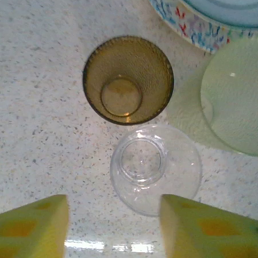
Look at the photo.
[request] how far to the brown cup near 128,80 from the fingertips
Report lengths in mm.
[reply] About 184 mm from the brown cup near 128,80.
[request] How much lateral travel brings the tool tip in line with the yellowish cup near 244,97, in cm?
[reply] Roughly 9.2 cm to the right.
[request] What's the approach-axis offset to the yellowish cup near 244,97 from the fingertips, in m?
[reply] Approx. 0.079 m.
